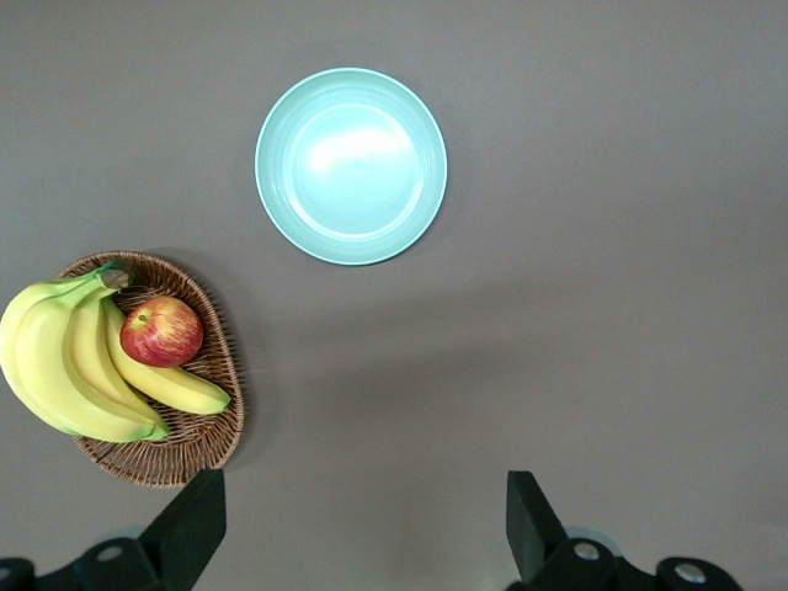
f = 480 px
Q: left/right + up/down from the gripper axis to the plate at (351,153)
Answer in m.
A: Approximately 0.039 m left and 0.188 m up.
Q: How far must the jaws travel forward to reach the level of the plate at (351,153), in m?
A: I'd say 0.358 m.
